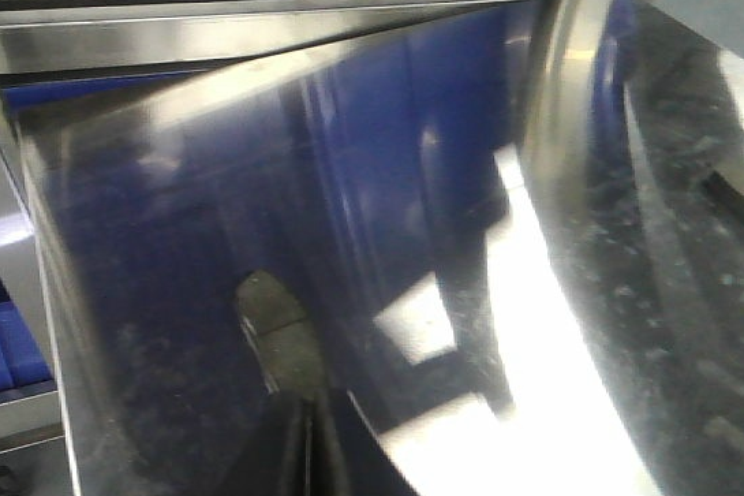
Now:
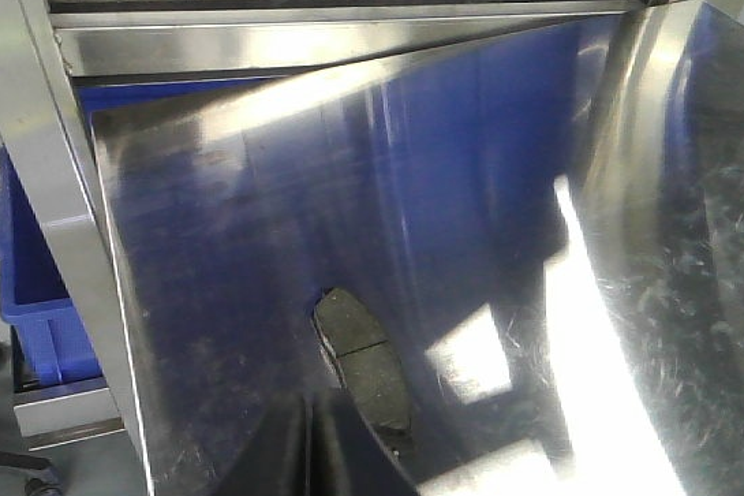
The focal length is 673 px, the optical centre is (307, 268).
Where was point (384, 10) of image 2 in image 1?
[307, 1]
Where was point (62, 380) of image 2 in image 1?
[13, 384]
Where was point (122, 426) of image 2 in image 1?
hidden
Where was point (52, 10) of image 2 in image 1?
out of view
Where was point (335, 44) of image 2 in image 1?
[259, 35]
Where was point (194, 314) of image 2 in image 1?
[119, 303]
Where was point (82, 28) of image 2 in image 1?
[1, 25]
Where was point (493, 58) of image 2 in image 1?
[416, 43]
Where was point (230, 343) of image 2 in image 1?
[154, 329]
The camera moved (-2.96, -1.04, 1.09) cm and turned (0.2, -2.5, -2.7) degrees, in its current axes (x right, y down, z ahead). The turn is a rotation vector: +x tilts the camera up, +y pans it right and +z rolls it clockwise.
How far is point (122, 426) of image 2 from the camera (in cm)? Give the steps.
Same point in image 1: hidden, so can't triangulate
Estimated depth ≈ 96.8 cm
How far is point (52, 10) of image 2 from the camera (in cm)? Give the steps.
Same point in image 1: out of view, so can't triangulate
Estimated depth ≈ 54.2 cm
